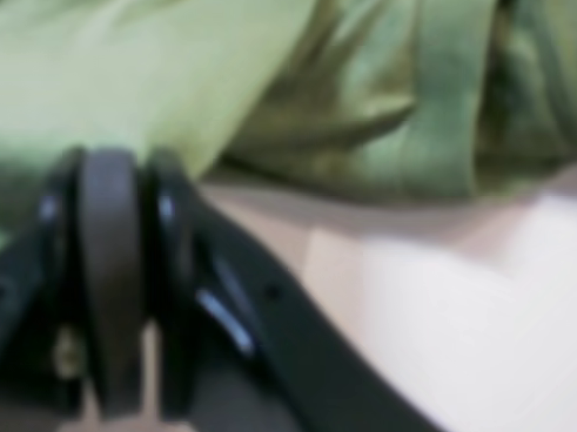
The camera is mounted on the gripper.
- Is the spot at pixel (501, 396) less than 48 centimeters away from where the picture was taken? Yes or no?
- yes
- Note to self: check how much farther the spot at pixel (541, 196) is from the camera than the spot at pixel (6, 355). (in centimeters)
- 15.5 centimeters
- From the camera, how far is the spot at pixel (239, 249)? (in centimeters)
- 9.1 centimeters
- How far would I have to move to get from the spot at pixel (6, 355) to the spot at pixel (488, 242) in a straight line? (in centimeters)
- 17.3 centimeters
